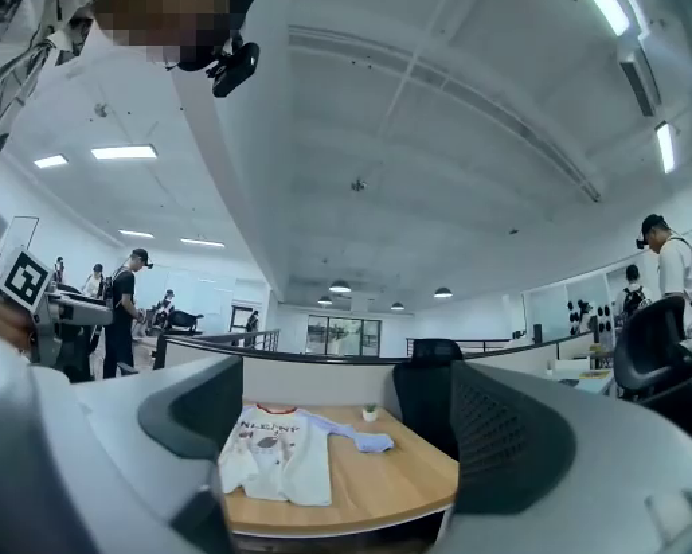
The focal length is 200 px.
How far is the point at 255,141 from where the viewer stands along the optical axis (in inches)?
55.82

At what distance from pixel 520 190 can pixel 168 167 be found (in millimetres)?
6353

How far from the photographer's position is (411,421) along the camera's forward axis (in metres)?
0.98

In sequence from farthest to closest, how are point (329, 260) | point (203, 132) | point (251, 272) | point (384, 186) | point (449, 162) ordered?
point (329, 260)
point (251, 272)
point (384, 186)
point (449, 162)
point (203, 132)

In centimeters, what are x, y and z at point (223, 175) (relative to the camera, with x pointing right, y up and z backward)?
(-89.0, 72.8, -124.0)

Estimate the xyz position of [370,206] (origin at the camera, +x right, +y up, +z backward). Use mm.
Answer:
(472, 1364, -3785)

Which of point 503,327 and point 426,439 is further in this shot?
point 503,327

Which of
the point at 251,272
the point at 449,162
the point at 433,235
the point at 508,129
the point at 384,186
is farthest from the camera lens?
the point at 251,272

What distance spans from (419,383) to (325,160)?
3.00 meters

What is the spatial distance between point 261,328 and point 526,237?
704.6 cm

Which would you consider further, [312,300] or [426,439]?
[312,300]

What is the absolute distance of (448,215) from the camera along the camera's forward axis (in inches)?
151.11

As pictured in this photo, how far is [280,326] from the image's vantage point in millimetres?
6352

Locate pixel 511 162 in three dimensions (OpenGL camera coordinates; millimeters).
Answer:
(2510, 1689, -2301)

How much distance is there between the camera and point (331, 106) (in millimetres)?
1935

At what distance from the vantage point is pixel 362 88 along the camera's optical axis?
1.69 m

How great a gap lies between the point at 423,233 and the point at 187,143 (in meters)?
4.96

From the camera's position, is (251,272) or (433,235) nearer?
(433,235)

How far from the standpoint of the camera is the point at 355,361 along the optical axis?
1171 millimetres

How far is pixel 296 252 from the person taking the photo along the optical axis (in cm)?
583.4

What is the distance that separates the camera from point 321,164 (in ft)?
9.34

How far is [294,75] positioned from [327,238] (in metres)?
3.71

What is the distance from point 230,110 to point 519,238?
18.949 ft
